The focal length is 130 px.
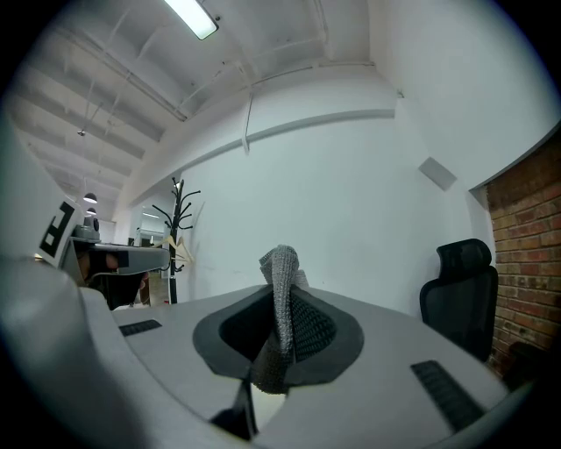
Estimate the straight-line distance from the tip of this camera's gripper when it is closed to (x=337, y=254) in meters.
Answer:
0.670

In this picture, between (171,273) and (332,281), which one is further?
(171,273)

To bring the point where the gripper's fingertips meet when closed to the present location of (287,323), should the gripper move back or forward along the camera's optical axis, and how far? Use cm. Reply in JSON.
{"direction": "back", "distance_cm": 2.1}

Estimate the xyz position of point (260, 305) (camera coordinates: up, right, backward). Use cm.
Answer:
(-5.8, -1.4, -8.3)

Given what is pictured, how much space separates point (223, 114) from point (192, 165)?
0.760 meters

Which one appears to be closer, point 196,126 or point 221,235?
point 221,235

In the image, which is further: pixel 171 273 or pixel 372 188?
pixel 171 273

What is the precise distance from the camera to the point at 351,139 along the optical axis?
778 mm

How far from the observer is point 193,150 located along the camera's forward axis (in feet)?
4.470

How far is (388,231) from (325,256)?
0.382 m

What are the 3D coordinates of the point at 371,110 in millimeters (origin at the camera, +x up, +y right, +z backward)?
(836, 675, -704)

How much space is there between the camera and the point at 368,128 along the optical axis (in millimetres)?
745

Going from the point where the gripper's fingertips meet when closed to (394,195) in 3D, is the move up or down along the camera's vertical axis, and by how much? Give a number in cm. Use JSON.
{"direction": "up", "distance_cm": 21.1}

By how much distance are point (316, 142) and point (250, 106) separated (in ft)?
3.107

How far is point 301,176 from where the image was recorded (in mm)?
847

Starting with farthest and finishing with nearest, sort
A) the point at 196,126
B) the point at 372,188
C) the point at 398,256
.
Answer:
1. the point at 196,126
2. the point at 372,188
3. the point at 398,256

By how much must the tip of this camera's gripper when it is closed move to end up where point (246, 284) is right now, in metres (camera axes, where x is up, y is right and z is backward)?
(-0.366, -0.224, -0.722)

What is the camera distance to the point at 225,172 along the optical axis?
1110mm

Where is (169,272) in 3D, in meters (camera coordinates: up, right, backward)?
(-0.392, -0.873, -0.822)

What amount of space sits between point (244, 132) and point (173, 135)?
218.9 cm

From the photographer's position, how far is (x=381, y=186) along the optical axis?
2.173 ft

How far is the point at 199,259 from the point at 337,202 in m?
1.160

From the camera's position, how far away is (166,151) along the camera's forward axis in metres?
1.834

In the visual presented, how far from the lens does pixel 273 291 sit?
0.320 feet

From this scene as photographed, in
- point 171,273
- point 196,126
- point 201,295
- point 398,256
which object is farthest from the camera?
point 196,126

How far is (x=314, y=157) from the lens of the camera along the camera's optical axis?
0.844 m

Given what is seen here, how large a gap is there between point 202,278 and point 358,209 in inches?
50.08
